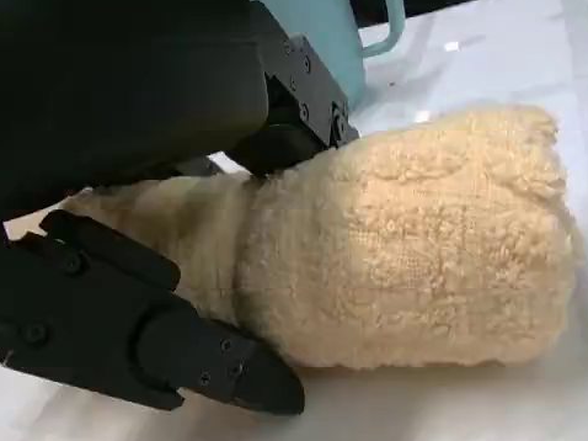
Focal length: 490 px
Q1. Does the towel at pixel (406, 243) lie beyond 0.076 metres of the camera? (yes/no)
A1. Yes

